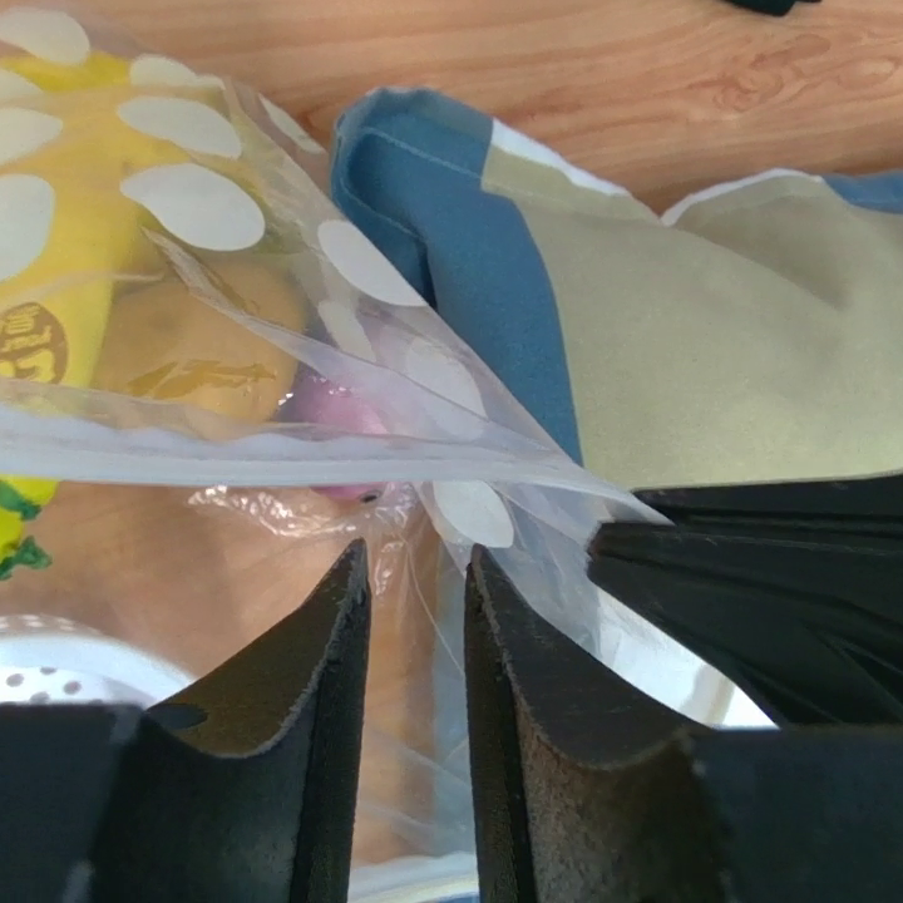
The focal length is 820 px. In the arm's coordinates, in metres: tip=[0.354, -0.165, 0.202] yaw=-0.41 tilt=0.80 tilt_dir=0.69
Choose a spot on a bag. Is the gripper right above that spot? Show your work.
Bag: at (124, 503)
Spot straight below the gripper: (213, 426)
Error right in the image: about -0.034 m
Error up in the image: about -0.029 m
Image right, in the arm's axes = (cos(yaw), sin(yaw)) = (cos(-0.41), sin(-0.41)) = (0.917, -0.399)
Image up, in the arm's axes = (-sin(yaw), cos(yaw)) = (0.399, 0.917)
Move = error right * image right + error up * image up = -0.034 * (0.917, -0.399) + (-0.029) * (0.399, 0.917) = (-0.043, -0.013) m
New position = tip + move = (0.354, -0.165) + (-0.043, -0.013) = (0.311, -0.178) m
Length of the move = sqrt((-0.043)^2 + (-0.013)^2) = 0.045 m
Lined up (within 0.02 m)? 0.045 >= 0.02, so no
